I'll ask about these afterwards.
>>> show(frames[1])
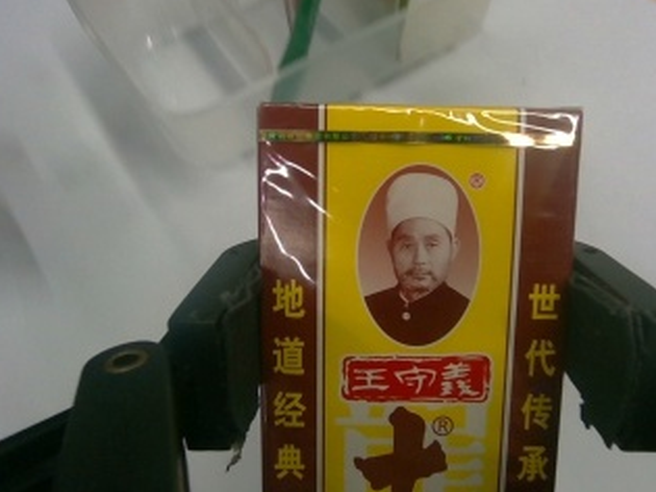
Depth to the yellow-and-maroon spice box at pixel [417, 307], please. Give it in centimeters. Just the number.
8.3
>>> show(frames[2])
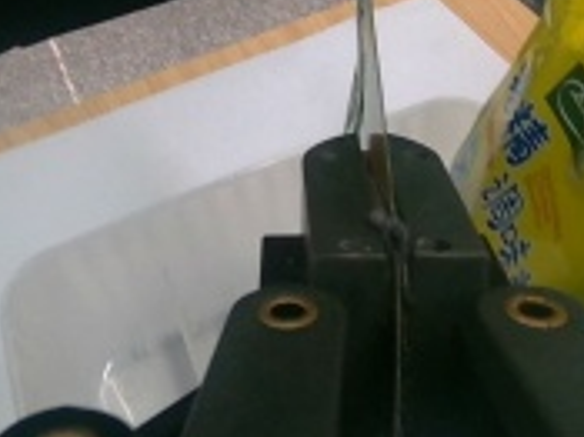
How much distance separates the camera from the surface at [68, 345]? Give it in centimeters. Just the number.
34.1
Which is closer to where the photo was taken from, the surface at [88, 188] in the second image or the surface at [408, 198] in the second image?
surface at [408, 198] in the second image
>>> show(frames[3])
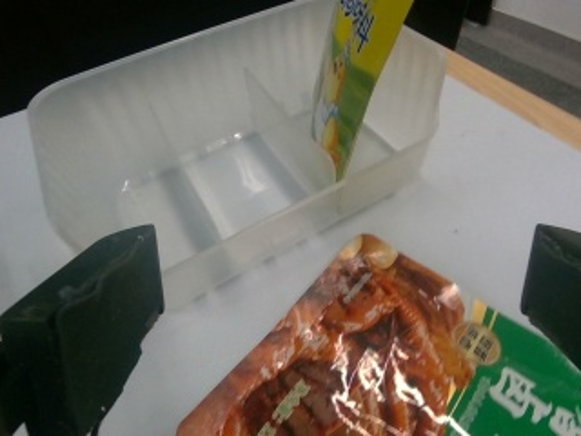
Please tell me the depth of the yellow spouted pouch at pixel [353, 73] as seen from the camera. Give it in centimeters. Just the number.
20.5
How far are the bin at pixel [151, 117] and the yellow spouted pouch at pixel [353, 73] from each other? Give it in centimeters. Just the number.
16.3
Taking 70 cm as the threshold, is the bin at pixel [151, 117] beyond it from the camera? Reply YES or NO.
NO
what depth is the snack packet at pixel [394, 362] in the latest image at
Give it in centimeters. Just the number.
20.2
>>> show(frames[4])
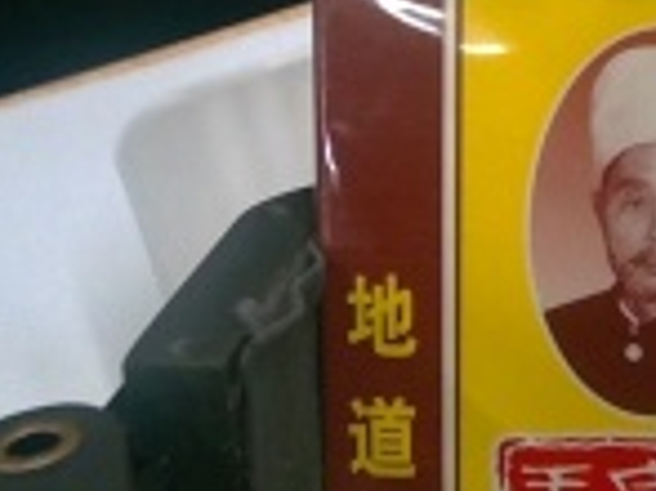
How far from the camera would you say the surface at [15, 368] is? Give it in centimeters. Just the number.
35.6
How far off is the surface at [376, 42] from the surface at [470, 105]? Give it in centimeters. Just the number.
0.9
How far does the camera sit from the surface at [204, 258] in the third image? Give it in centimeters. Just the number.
21.5
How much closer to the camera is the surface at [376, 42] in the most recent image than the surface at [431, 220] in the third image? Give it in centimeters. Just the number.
18.7
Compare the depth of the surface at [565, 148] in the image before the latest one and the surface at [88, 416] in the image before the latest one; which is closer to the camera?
surface at [88, 416] in the image before the latest one
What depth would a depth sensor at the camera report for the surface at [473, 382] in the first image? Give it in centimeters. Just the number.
8.3
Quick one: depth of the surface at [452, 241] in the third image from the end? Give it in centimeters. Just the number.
8.3
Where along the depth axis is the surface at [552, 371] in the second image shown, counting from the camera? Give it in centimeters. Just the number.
6.4
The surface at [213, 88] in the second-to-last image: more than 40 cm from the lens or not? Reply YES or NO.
NO
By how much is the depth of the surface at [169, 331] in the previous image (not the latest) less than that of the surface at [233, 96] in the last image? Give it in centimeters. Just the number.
5.7
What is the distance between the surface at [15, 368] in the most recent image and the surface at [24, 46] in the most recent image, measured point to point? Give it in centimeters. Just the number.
104.8
